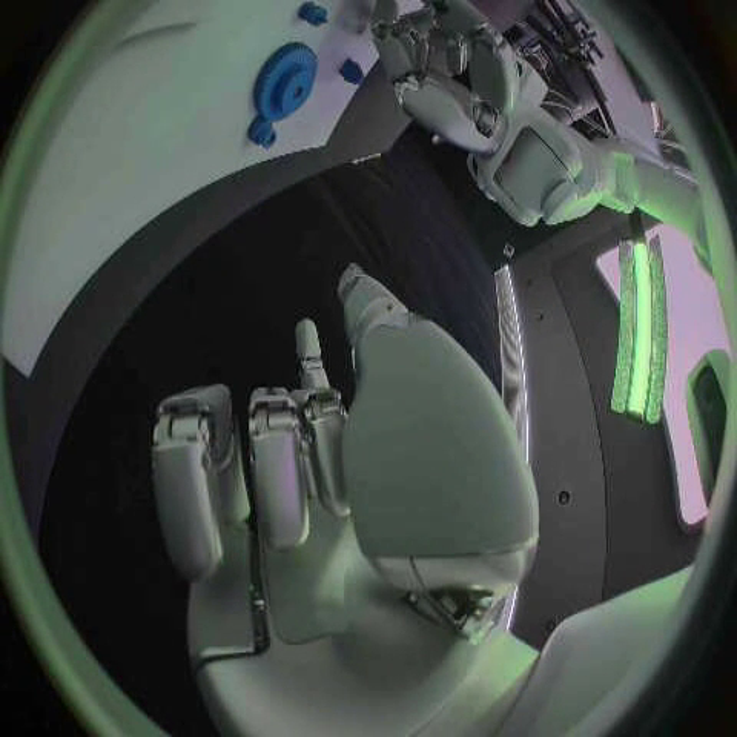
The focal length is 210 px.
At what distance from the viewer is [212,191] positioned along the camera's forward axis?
135mm

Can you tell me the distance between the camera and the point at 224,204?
6.52 inches

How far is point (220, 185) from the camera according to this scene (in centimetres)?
13.9
